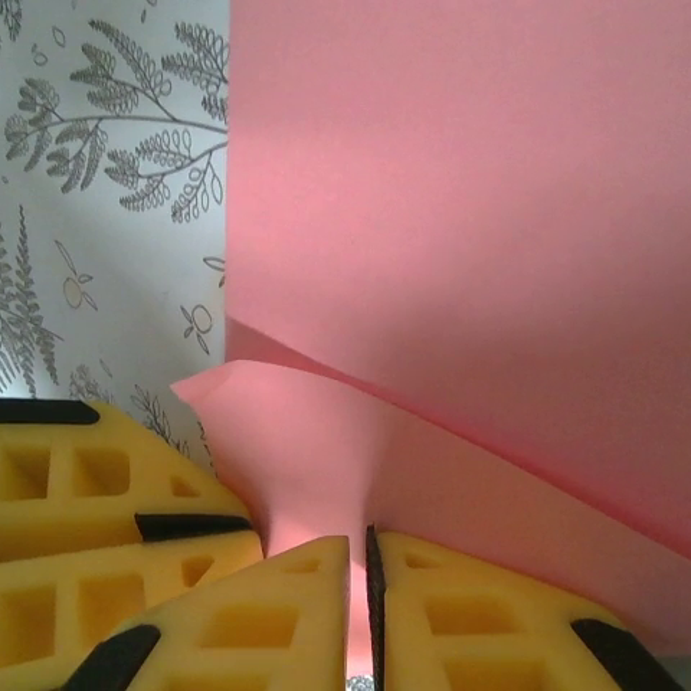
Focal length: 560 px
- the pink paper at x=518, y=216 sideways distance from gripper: right 1.8 cm
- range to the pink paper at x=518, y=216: 6.6 cm
